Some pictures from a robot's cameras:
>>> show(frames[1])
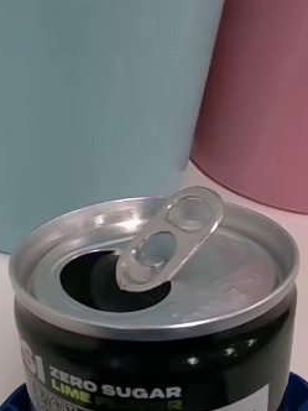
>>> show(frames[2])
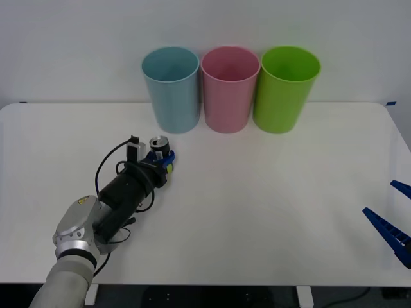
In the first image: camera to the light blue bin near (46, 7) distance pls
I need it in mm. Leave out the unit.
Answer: 172
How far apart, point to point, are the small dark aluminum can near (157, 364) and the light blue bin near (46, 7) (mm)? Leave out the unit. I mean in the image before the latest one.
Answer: 135
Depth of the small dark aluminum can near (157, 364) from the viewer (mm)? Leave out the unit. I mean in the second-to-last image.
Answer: 88
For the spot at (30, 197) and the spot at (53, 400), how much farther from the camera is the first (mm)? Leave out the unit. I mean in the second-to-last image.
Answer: 124
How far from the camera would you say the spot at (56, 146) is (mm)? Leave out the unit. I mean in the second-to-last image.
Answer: 206
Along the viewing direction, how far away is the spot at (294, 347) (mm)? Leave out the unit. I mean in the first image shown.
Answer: 215
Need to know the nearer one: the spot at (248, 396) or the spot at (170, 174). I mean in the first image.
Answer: spot at (248, 396)
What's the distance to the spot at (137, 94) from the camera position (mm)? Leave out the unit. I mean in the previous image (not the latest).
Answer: 203
